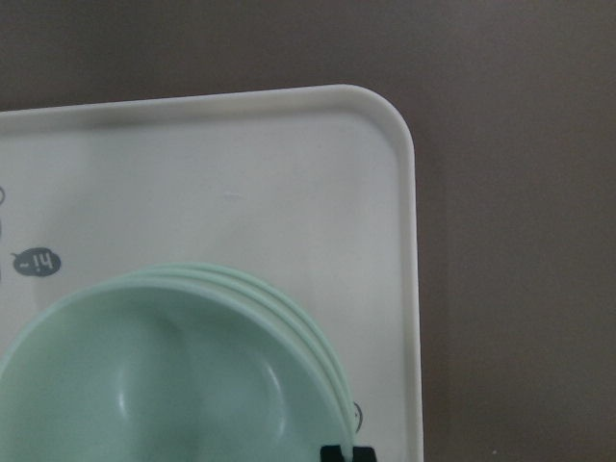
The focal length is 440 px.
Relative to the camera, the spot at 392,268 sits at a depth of 8.8 inches.
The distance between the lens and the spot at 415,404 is 8.9 inches.
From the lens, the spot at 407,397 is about 9.0 inches away.
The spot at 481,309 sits 8.8 inches from the camera.
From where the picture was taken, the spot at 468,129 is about 8.5 inches away.
